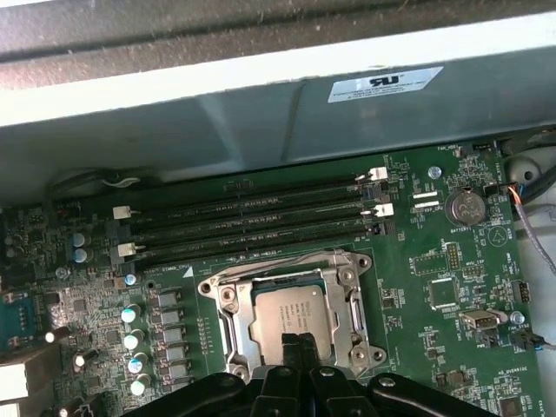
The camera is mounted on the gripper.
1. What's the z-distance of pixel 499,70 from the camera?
~10 cm
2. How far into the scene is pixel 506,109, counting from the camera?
~16 cm
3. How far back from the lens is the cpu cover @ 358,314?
~20 cm
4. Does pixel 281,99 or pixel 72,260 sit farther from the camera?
Pixel 72,260
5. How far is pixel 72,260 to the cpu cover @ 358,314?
~17 cm
